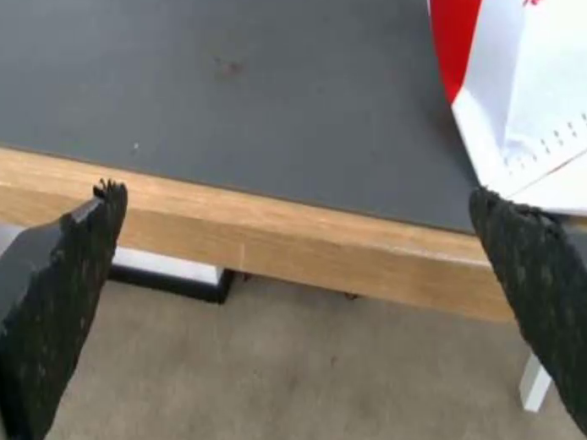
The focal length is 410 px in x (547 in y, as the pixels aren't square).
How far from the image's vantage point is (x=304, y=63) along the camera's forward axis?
342 mm

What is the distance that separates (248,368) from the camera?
3.706 feet

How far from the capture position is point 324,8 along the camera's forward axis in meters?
0.444

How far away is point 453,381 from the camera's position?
110.4 cm

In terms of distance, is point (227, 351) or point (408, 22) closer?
point (408, 22)

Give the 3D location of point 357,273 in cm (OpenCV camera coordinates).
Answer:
(2.9, 1.8, 19.1)

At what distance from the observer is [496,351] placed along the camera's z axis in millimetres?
1163

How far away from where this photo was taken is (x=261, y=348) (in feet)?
3.815

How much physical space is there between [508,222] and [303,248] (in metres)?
0.097

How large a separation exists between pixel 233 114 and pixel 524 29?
6.81 inches

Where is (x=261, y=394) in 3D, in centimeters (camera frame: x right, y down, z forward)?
(-8.4, 34.1, 108.7)

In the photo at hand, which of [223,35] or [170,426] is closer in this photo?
[223,35]

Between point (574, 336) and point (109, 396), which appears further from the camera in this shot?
point (109, 396)

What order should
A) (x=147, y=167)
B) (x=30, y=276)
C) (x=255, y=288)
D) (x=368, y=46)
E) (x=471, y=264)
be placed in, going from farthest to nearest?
(x=255, y=288) > (x=368, y=46) > (x=147, y=167) > (x=471, y=264) > (x=30, y=276)

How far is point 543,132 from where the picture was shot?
0.175m

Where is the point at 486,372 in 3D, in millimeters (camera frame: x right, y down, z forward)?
(501, 297, 1125)

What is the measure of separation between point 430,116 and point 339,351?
0.943m

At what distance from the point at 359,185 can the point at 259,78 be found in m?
0.136

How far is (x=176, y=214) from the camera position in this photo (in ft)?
0.668

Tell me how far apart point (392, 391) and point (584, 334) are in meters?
1.060

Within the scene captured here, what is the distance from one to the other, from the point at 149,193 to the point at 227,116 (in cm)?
8.1

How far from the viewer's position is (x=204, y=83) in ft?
1.032

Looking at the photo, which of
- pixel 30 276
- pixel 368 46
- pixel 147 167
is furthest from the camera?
pixel 368 46
